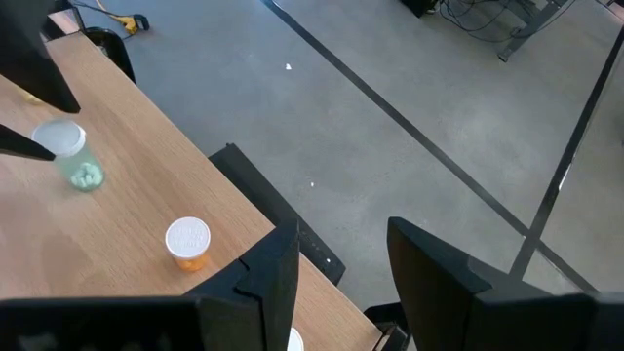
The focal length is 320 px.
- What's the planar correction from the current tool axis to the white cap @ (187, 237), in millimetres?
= 93 left, 50 down
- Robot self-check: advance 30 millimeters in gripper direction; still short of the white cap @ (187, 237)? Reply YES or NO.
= YES
